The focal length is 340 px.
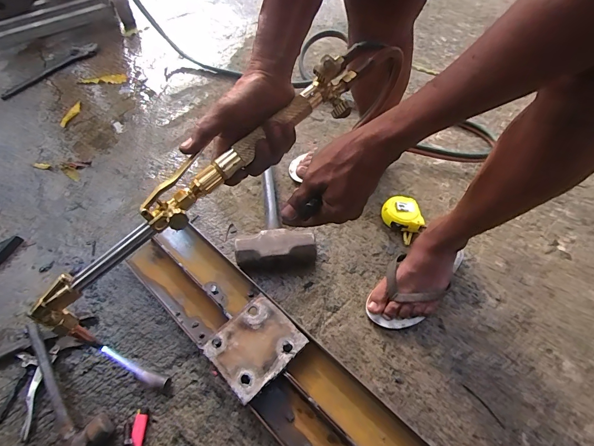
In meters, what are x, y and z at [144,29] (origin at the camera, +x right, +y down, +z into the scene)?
(-0.564, -0.709, 1.186)

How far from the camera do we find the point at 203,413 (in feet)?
1.76

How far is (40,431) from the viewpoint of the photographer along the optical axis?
510 mm

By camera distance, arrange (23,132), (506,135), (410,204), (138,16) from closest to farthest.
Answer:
(506,135) < (410,204) < (23,132) < (138,16)

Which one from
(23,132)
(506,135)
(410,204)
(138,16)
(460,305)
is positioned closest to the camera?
(506,135)

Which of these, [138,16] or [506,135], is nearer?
[506,135]

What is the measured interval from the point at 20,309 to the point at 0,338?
0.06 meters

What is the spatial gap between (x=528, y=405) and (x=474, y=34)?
148.2 cm

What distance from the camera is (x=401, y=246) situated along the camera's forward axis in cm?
72.7

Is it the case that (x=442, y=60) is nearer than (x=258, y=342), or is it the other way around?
(x=258, y=342)

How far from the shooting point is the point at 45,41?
3.637 feet

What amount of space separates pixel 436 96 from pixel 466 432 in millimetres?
507

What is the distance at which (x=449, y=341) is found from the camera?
62.1cm

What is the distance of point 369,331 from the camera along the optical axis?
0.62 m

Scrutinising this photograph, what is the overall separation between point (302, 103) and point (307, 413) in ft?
1.51

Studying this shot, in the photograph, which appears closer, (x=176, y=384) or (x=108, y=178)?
(x=176, y=384)

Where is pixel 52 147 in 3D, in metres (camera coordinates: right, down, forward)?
(-0.671, -0.206, 0.858)

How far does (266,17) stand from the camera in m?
0.35

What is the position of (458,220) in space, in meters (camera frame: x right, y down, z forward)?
(0.242, -0.004, 0.549)

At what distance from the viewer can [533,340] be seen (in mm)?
634

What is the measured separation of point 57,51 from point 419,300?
136.1 cm

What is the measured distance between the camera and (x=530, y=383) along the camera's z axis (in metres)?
0.59

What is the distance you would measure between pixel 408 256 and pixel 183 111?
0.72 m
